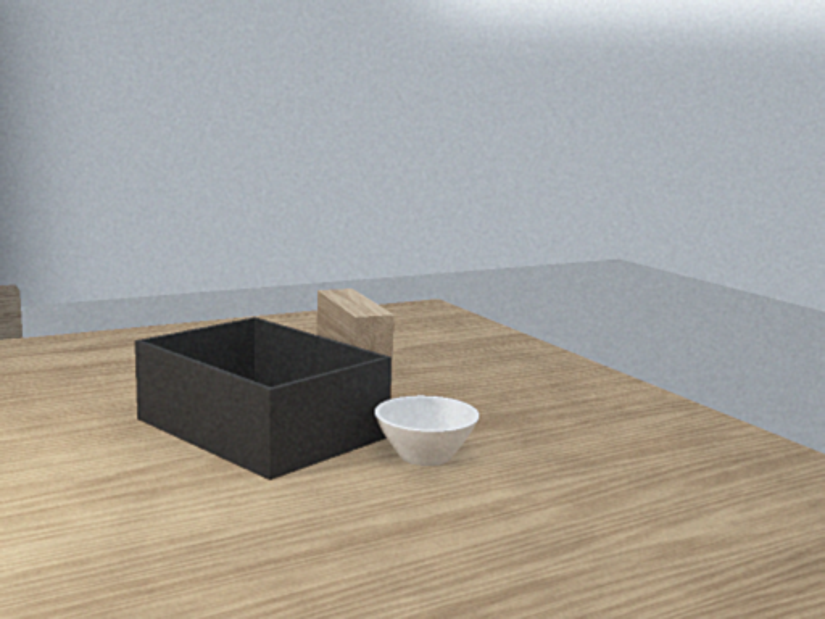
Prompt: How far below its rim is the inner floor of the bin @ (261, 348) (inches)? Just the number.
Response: 2.9

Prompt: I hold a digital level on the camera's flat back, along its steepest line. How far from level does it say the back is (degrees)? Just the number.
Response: 77

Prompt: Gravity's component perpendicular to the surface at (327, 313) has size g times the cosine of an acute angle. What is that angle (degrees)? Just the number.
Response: 90

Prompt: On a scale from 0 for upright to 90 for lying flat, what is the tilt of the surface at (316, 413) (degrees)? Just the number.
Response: 0

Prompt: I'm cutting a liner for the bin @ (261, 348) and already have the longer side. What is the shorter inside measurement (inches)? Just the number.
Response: 5.3

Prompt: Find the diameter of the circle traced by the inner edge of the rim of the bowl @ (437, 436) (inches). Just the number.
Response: 3.3

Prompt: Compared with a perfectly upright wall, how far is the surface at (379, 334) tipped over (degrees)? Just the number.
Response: 0

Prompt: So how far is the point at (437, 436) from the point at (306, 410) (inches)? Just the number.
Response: 4.4

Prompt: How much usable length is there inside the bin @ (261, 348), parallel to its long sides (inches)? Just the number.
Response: 7.4

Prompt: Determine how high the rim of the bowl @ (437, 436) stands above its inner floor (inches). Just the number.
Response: 1.4

